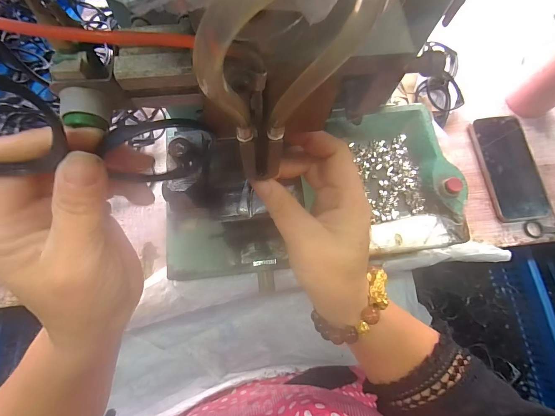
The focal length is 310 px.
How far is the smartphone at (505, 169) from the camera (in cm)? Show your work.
Edge pixels: (490, 117), (528, 220)
Physical size parallel to the image plane: about 16.3 cm
Size in pixels = sqrt((528 - 490)^2 + (220 - 117)^2) = 110 px
Distance = focal length * physical size / size in pixels = 310 * 16.3 / 110 = 45.9 cm
